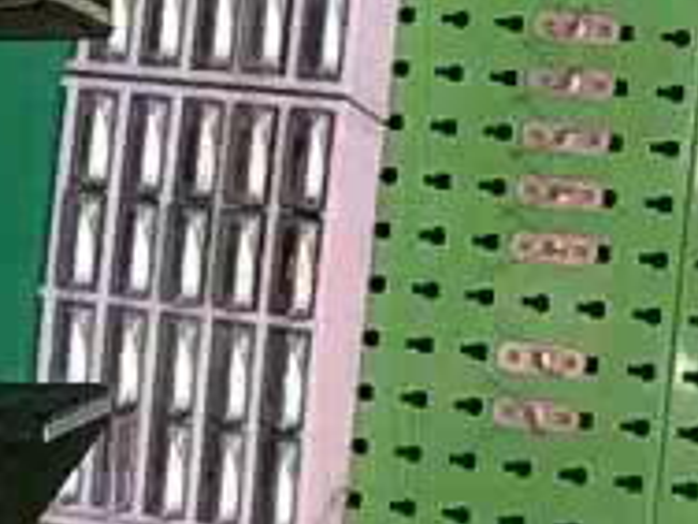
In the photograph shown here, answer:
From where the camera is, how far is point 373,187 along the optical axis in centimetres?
72.0

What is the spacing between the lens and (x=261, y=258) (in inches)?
23.66

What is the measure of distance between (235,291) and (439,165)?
233 millimetres

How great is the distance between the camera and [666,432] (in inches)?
27.24

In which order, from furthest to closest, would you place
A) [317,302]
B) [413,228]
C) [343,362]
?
[413,228]
[343,362]
[317,302]

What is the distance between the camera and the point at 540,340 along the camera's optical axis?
713 mm

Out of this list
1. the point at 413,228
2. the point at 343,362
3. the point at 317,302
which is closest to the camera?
the point at 317,302

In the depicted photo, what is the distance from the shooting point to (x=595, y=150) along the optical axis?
69.5 centimetres

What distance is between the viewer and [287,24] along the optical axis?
593mm

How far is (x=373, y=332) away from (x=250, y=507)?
0.674 feet

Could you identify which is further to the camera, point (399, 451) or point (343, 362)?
point (399, 451)

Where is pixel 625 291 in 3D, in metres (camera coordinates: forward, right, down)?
(0.694, 0.247, 0.027)

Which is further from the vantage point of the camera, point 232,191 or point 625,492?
point 625,492

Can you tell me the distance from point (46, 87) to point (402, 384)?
0.385 metres

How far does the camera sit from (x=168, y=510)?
2.056 feet

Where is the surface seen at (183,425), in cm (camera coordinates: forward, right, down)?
(62.2, -11.9, 12.0)

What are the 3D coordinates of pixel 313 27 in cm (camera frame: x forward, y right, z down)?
(59.1, -2.5, -17.3)

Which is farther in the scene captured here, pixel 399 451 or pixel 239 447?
pixel 399 451

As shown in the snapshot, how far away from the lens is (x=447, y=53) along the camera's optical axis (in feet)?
2.371

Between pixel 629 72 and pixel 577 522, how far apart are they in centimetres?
40.7

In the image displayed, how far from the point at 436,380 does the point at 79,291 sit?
31.0 centimetres

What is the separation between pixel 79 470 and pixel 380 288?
0.289 metres

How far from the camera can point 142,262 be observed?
24.50 inches
